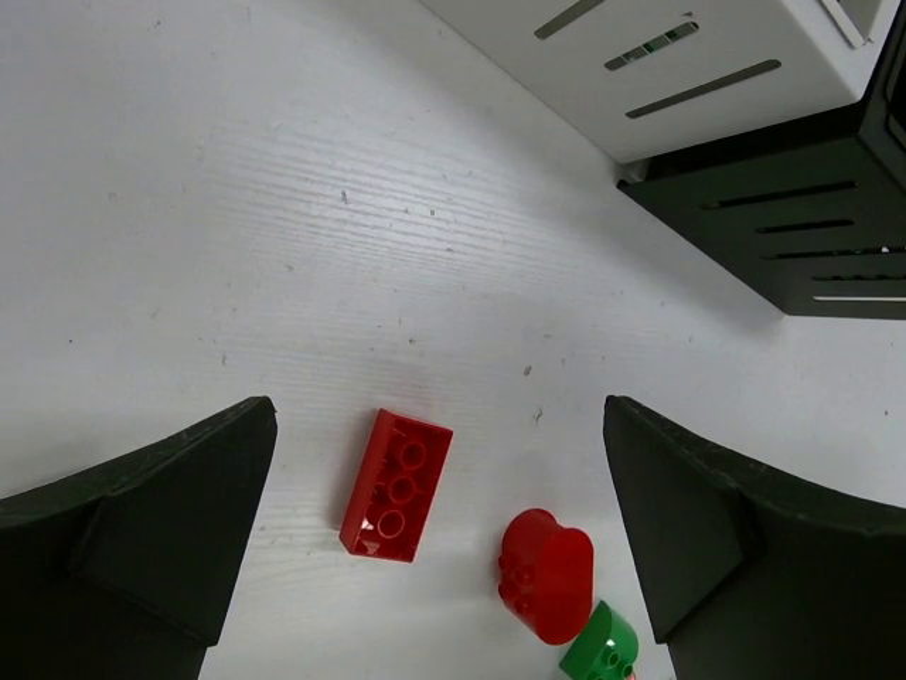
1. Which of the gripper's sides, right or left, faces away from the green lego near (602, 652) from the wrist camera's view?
left
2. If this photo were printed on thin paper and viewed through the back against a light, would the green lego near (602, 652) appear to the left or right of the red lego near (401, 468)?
left
